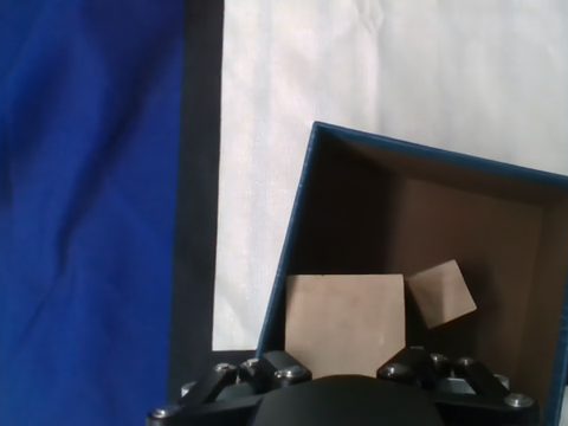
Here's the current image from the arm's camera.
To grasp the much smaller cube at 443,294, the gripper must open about 30 millimeters.
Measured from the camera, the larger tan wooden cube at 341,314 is 265 millimeters away.
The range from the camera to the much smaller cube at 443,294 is 298 millimeters.
